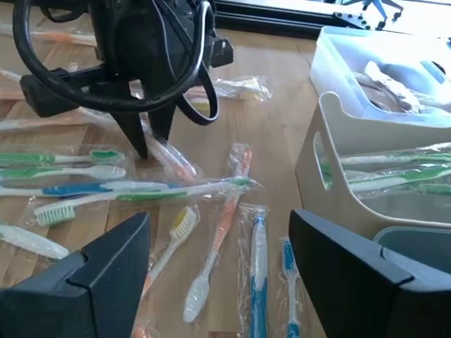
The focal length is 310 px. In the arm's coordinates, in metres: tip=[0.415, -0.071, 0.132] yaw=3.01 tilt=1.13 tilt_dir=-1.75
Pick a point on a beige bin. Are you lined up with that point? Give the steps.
Beige bin: at (348, 135)
Where the gripper would land if it went straight down: (192, 335)
Offset right in the picture ≈ 0.148 m
Offset up in the picture ≈ 0.173 m
Picture right, in the arm's axes = (cos(yaw), sin(yaw)) = (cos(3.01), sin(3.01)) = (-0.991, 0.131)
Picture up, in the arm's axes = (-sin(yaw), cos(yaw)) = (-0.131, -0.991)
Move = offset right × picture right + offset up × picture up = 0.148 × (-0.991, 0.131) + 0.173 × (-0.131, -0.991) = (-0.169, -0.152) m
Goal = tip + move = (0.415, -0.071) + (-0.169, -0.152) = (0.246, -0.223) m
Length of the move = √((-0.169)² + (-0.152)²) = 0.227 m
Lined up (within 0.02 m)? 0.227 ≥ 0.02, so no
